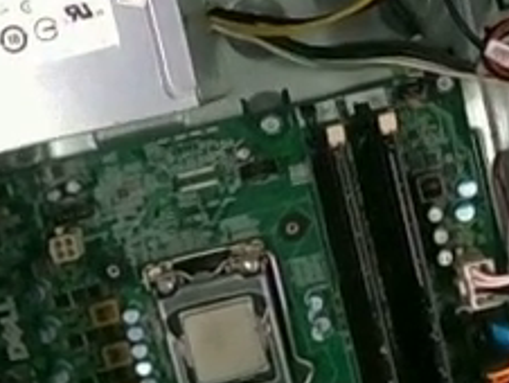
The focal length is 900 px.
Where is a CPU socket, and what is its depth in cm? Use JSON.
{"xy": [221, 296], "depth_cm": 36.3}
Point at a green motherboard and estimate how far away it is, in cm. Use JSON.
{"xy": [161, 305], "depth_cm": 36.2}
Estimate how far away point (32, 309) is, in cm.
36.6
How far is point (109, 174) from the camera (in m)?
0.36
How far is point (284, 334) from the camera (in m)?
0.37
